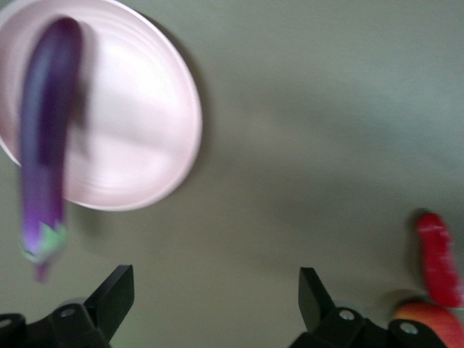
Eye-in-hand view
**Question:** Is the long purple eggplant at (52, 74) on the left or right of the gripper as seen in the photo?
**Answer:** Left.

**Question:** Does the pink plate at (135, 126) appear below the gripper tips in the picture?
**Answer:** No.

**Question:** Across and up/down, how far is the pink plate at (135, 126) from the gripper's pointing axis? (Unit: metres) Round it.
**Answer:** 0.09 m to the left, then 0.10 m up.

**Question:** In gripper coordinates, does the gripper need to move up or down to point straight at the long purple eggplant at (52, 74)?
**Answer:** Up.

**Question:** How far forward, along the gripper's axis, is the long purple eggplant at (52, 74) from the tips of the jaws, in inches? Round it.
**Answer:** ~3 in.

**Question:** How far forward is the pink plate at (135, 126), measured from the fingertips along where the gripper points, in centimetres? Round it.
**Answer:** ~12 cm.

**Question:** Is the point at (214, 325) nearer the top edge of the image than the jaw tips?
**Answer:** No.

